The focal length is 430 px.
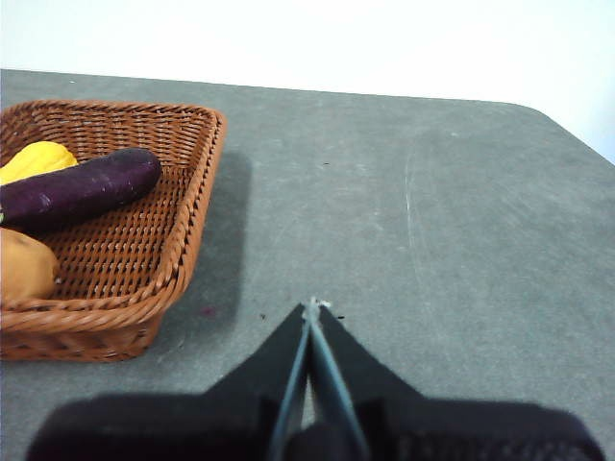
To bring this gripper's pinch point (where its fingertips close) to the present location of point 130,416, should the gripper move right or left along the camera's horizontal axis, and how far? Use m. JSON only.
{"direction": "left", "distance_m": 0.023}

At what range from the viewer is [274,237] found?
36.8 centimetres

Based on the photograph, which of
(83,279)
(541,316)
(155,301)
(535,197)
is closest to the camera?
(155,301)

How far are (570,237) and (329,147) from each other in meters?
0.277

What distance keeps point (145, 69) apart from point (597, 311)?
677 mm

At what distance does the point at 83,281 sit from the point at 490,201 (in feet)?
1.241

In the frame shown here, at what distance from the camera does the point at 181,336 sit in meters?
0.272

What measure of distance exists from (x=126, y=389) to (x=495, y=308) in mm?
250

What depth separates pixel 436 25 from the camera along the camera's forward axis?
0.668 metres

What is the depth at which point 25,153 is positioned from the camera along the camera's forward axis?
0.331 metres

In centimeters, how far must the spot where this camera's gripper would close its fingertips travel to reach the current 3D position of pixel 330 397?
4.1

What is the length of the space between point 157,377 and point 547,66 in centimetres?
74.5

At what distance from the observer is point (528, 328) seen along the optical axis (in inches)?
11.97

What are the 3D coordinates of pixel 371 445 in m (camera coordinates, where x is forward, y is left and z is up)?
(0.064, -0.008, -0.032)

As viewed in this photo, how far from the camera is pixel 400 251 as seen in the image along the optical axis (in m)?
0.368

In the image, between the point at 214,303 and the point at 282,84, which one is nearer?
the point at 214,303

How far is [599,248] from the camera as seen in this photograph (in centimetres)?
39.4

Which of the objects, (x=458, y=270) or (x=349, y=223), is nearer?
(x=458, y=270)

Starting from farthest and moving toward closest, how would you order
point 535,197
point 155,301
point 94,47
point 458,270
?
point 94,47 → point 535,197 → point 458,270 → point 155,301

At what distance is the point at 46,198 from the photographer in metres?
0.285

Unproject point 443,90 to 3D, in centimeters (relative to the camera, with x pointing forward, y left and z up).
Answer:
(72.7, -21.5, 23.2)

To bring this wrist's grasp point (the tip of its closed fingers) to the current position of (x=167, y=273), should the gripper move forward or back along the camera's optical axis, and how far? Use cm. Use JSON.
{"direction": "forward", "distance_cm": 8.9}

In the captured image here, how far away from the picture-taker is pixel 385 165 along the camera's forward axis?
0.503 m

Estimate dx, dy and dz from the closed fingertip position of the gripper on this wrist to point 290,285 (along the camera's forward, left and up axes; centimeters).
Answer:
(18.6, 1.8, -1.6)

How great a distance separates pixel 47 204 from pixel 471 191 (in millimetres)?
388

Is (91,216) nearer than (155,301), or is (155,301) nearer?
(155,301)

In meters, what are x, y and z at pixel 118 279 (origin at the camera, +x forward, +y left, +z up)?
(0.292, 0.132, -0.034)
